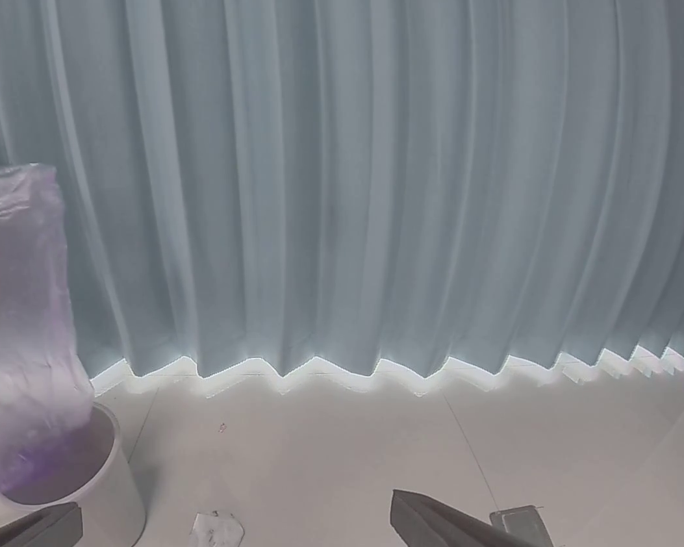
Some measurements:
How far back from the lens is the surface at column 485, row 140? A rough figure will do.
Answer:
approximately 76 cm
What is the depth value of the surface at column 264, row 335? A rough figure will do.
Answer:
approximately 92 cm
Straight-line distance, the surface at column 418, row 121 to the surface at column 182, row 198? A rough figure will do.
Answer:
approximately 53 cm
So is the surface at column 182, row 198 further from the camera than 52 cm, would you say? Return a boolean.
Answer:
true
is the surface at column 147, row 121 nearer to camera compared to the surface at column 418, row 121
Return a boolean.
Answer:
true
